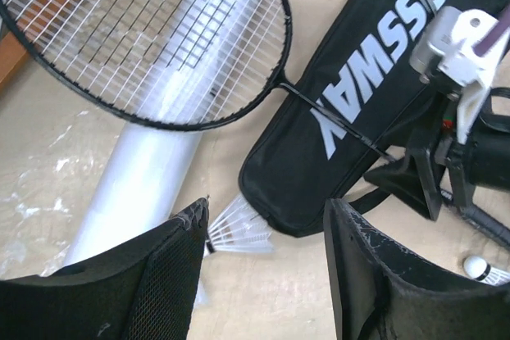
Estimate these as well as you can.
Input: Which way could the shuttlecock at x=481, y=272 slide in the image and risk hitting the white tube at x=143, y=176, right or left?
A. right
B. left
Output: B
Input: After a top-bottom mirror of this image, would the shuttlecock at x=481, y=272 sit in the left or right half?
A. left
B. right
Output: B
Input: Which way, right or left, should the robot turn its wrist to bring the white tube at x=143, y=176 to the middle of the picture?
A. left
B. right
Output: A
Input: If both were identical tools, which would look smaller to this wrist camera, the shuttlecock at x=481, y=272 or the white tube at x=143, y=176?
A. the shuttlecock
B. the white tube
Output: A
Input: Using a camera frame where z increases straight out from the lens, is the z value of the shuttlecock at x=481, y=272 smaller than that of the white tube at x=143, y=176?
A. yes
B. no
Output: B
